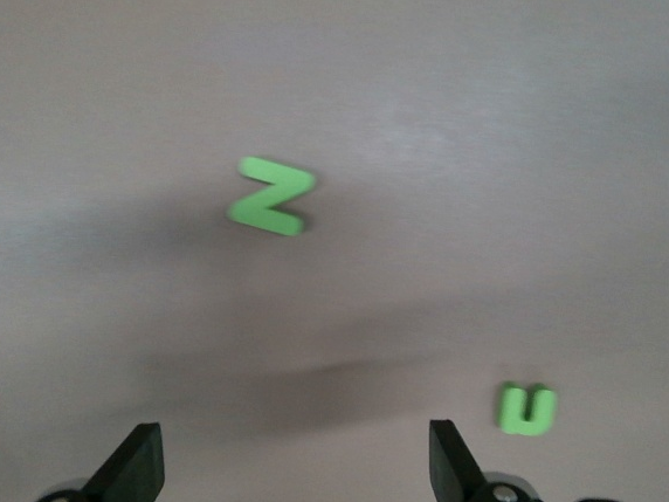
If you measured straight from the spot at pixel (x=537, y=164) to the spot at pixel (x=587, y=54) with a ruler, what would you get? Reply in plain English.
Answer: Around 50 mm.
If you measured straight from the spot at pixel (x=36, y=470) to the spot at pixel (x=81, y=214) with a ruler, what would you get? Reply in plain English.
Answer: Around 138 mm.
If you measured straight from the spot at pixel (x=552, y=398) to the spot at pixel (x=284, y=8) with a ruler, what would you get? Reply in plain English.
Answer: Around 216 mm.
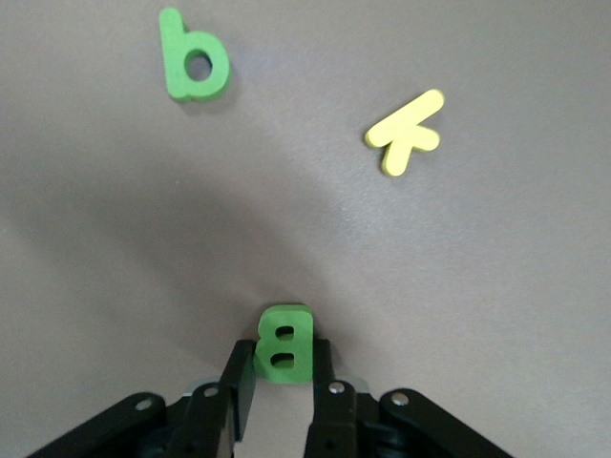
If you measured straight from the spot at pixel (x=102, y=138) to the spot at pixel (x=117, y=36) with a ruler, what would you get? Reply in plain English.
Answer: Around 40 mm.
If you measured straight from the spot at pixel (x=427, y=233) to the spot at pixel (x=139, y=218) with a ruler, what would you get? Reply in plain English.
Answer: Around 118 mm.
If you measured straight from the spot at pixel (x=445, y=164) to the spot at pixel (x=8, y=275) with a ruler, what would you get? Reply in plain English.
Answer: Around 183 mm.
